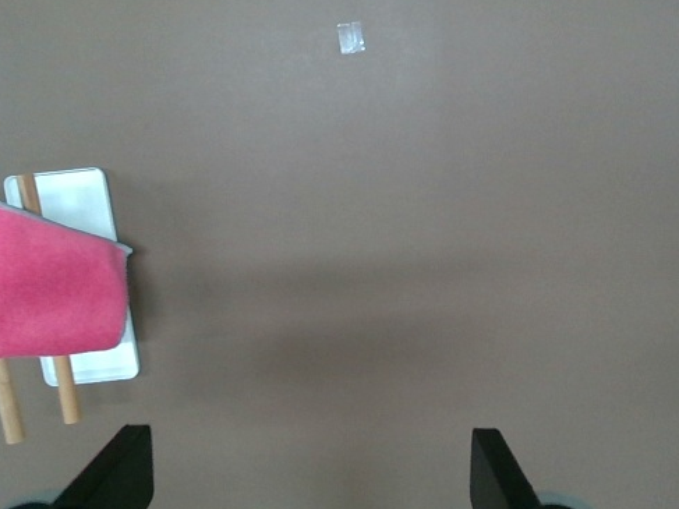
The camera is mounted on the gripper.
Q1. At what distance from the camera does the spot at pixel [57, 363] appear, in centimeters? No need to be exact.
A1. Around 52 cm.

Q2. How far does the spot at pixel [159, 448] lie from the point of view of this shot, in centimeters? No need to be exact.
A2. Around 65 cm.

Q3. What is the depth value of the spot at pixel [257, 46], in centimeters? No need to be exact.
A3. Around 56 cm.

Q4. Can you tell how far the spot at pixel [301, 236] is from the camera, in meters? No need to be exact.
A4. Around 0.60 m.

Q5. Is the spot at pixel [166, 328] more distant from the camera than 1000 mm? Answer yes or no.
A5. No.

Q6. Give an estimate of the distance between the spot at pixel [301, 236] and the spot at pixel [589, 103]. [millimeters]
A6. Around 343 mm.

